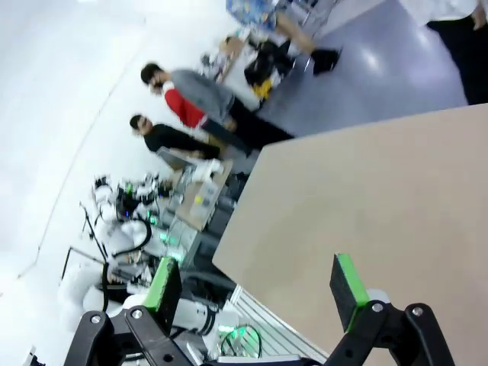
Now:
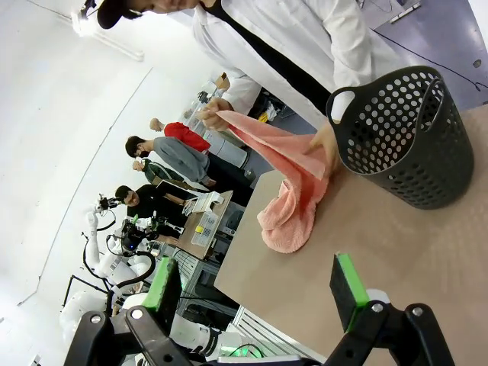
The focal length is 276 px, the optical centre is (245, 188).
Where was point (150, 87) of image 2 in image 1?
[151, 53]
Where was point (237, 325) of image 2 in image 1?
[235, 304]
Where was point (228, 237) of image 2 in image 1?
[228, 208]
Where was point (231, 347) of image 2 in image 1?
[228, 327]
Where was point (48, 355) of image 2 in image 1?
[47, 326]
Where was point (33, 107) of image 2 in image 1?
[31, 76]
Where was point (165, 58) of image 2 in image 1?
[166, 24]
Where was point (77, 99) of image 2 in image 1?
[76, 67]
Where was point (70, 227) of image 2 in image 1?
[69, 197]
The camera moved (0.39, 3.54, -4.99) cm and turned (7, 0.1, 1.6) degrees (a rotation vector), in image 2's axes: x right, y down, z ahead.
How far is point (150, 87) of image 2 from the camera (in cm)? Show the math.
Match in image 1: (151, 53)
Lens distortion: too large to triangulate
Estimated depth ≈ 410.4 cm
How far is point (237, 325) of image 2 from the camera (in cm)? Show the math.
Match in image 1: (235, 304)
Lens distortion: too large to triangulate
Estimated depth ≈ 113.6 cm
